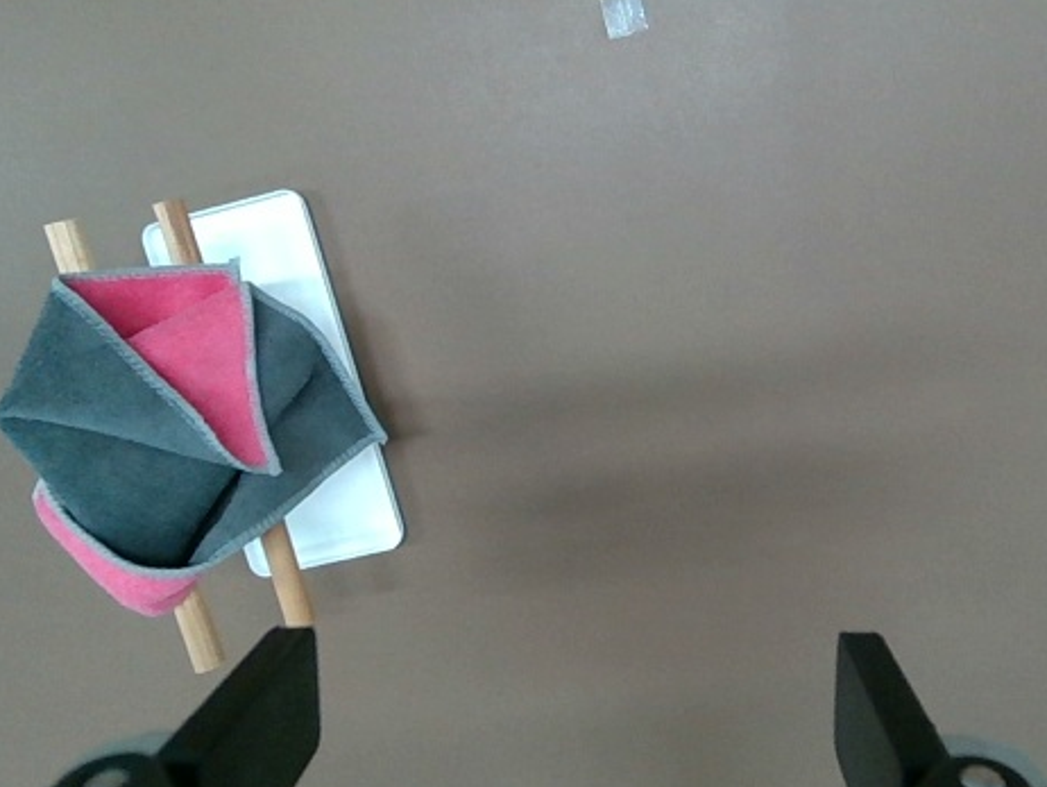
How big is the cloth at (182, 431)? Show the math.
Real size ≈ 15.4 cm
Endpoints: (61, 278), (262, 532)
Size in pixels = √((262 − 61)² + (532 − 278)²) = 324 px
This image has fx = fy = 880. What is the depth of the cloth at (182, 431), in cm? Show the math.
Depth = focal length × real size ÷ size in pixels = 880 × 15.4 ÷ 324 = 41.8 cm
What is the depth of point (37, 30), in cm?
54.2
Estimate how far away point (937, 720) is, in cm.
58.7
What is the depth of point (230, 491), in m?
0.44
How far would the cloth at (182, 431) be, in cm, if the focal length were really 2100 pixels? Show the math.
Depth = focal length × real size ÷ size in pixels = 2100 × 15.4 ÷ 324 = 99.8 cm
